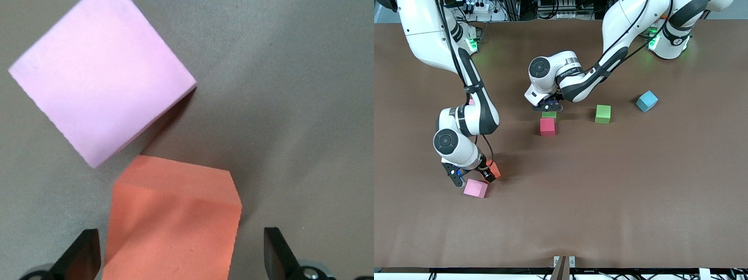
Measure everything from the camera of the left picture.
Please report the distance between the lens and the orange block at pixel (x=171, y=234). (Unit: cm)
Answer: 13.7
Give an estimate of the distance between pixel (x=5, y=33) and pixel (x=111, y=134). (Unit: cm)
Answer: 11.9
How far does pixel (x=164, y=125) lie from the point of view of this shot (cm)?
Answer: 18.9
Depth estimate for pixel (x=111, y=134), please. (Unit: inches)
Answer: 5.1
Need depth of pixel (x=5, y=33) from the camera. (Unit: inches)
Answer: 7.3
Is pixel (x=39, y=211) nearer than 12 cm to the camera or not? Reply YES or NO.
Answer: NO.
